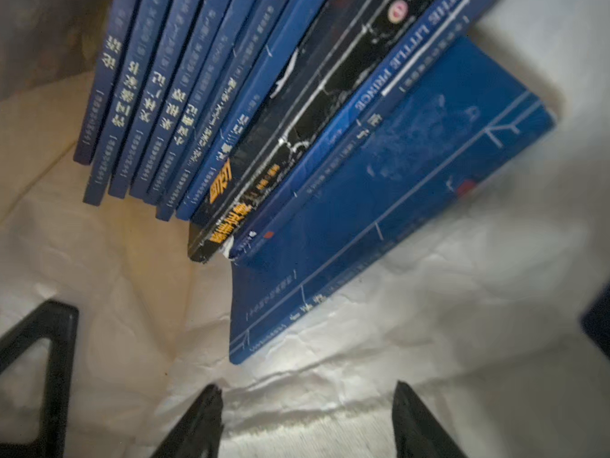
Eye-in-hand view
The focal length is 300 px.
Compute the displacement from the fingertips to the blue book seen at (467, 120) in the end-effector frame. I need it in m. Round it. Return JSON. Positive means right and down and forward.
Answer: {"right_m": 0.06, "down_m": -0.07, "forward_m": 0.05}
